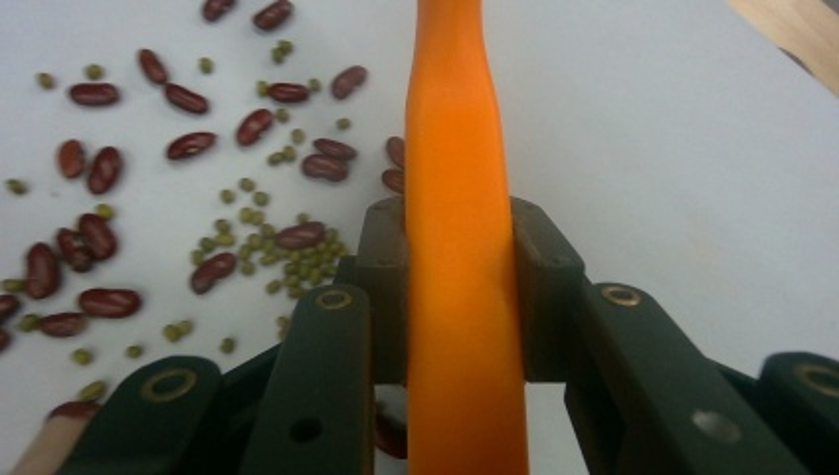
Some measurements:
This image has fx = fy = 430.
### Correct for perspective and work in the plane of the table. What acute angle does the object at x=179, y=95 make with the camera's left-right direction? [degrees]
22

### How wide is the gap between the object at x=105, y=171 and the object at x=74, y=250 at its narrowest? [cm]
1.3

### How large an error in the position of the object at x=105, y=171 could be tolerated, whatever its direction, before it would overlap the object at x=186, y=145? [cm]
1.3

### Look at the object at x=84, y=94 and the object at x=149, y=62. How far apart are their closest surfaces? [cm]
1.1

